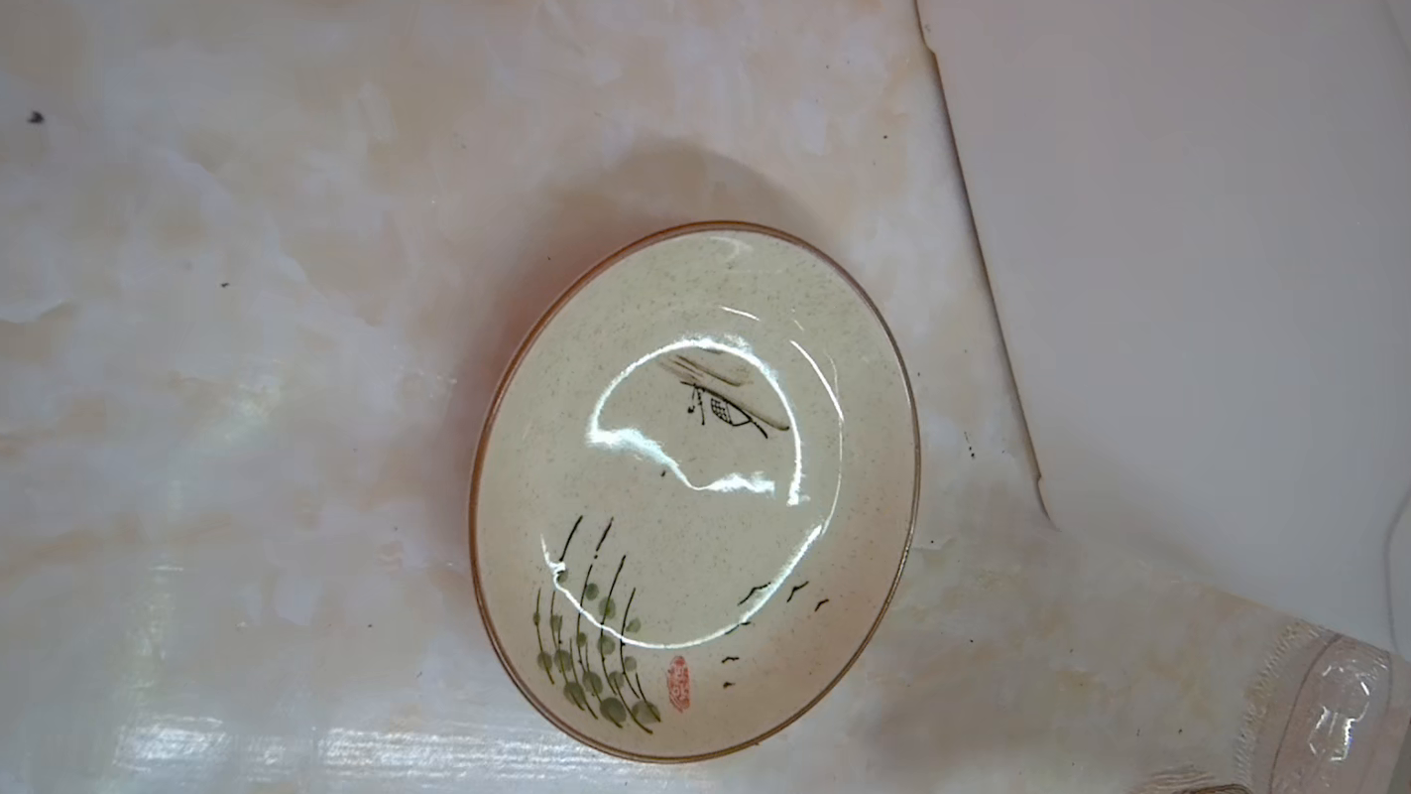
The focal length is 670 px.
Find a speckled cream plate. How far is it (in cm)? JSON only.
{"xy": [699, 450], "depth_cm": 25.4}
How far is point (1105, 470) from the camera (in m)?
0.293
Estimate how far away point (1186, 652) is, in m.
0.417
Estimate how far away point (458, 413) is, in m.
0.224
